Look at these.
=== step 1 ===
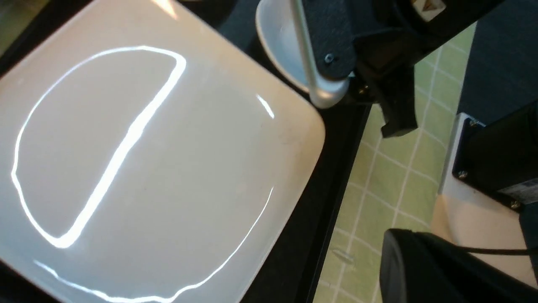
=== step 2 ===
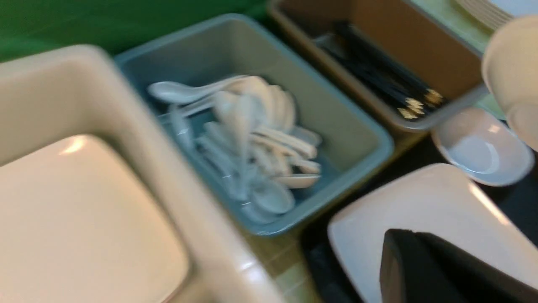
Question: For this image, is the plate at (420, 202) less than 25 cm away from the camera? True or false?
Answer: false

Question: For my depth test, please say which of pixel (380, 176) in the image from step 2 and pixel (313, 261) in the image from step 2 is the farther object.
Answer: That would be pixel (380, 176) in the image from step 2.

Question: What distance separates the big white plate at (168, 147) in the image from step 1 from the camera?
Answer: 31.9 cm, roughly.

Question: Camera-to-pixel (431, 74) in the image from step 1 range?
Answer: Pixel (431, 74) in the image from step 1 sits about 44.7 cm away.

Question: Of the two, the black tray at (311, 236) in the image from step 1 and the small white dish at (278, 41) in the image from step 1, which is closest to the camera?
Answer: That's the black tray.

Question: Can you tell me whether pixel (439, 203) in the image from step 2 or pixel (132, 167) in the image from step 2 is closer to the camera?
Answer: The nearer one is pixel (132, 167) in the image from step 2.

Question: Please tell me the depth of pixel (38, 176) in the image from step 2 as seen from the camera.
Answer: 43.1 cm, roughly.

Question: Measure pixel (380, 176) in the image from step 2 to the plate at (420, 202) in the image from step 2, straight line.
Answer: Roughly 6.1 cm.

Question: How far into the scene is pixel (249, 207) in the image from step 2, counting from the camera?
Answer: Maybe 46.6 cm.

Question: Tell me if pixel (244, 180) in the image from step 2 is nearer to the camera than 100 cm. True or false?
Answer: true

